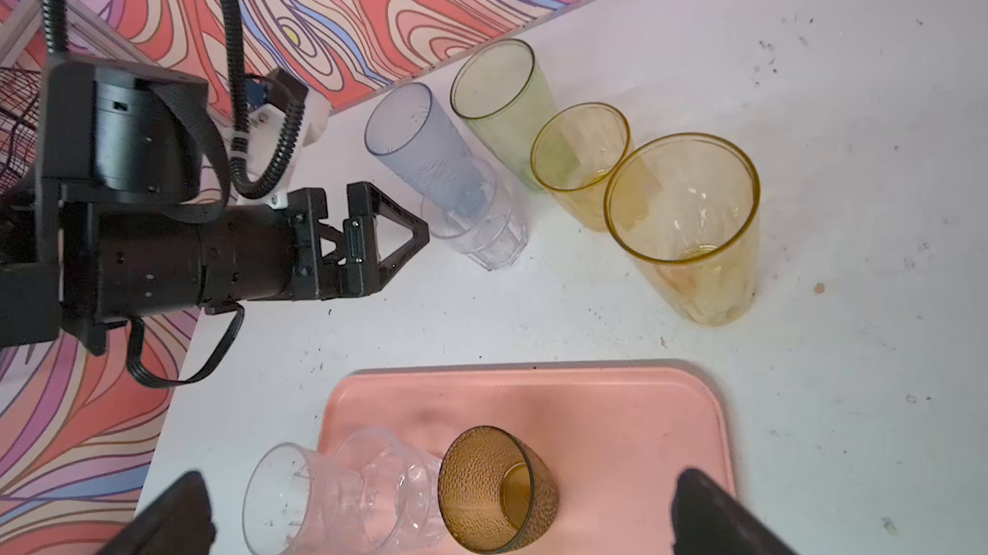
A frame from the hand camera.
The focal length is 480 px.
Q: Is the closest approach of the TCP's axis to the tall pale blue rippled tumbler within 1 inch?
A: no
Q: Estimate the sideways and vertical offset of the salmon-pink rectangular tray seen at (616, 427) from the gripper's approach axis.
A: right by 5.7 inches, down by 8.4 inches
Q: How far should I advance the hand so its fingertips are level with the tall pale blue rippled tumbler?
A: 14.5 inches
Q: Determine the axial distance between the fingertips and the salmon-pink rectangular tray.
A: 8.0 inches
